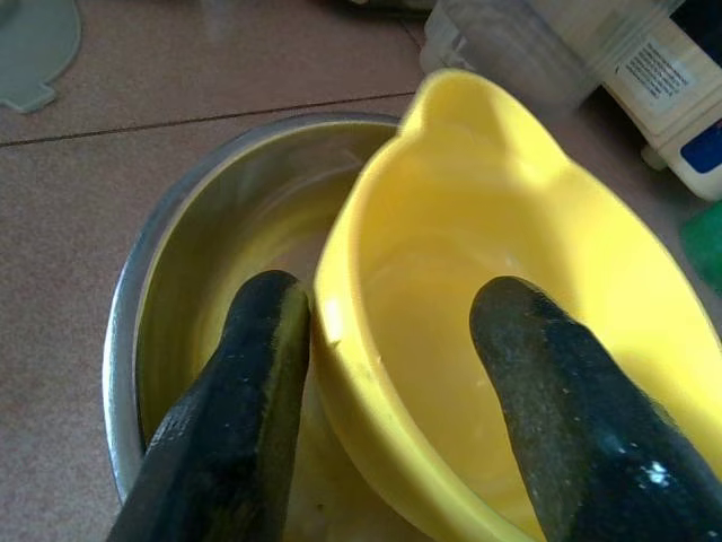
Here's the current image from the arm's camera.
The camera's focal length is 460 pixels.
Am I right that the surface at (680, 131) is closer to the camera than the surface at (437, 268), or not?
No.
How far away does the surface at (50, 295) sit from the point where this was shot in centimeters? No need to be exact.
12 cm.
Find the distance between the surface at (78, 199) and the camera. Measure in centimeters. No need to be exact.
14 cm.
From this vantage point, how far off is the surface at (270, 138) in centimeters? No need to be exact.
15 cm.
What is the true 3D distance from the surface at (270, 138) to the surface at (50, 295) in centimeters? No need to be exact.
8 cm.
